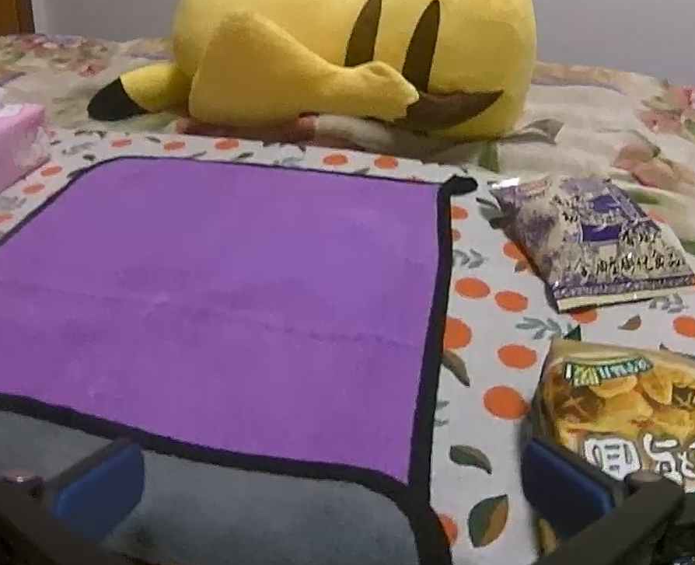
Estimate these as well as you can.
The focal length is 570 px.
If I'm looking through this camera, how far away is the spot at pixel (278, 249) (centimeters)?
The spot at pixel (278, 249) sits about 34.4 centimeters away.
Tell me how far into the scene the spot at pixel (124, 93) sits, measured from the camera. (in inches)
I'd say 24.2 inches.
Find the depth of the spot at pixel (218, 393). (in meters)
Roughly 0.245 meters.
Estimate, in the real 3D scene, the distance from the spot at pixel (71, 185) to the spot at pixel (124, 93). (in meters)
approx 0.250 meters
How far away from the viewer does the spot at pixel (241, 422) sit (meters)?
0.232 meters.
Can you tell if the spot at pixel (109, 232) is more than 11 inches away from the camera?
yep
